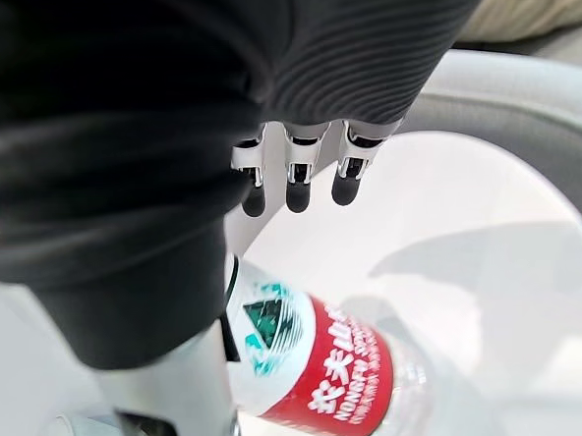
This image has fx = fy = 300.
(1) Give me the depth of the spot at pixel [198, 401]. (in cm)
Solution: 7.0 centimetres
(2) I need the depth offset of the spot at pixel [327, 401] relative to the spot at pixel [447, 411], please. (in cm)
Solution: -4.3 centimetres
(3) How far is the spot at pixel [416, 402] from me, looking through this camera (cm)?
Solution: 14.8 centimetres
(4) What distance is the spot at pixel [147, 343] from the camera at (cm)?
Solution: 5.9 centimetres
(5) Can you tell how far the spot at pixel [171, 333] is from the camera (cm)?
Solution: 6.0 centimetres
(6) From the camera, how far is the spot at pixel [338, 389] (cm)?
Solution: 12.0 centimetres
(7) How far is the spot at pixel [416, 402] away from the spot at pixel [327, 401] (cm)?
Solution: 5.9 centimetres
